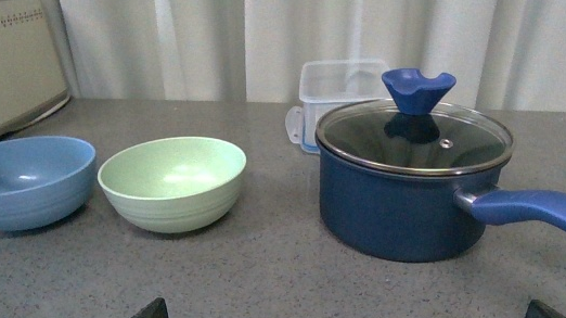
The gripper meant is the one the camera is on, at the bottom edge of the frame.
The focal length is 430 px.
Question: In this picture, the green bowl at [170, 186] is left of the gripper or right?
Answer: left

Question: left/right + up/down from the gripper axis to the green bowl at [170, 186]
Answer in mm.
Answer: 147 to the left and 131 down

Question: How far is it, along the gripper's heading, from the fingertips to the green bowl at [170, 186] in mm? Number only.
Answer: 327

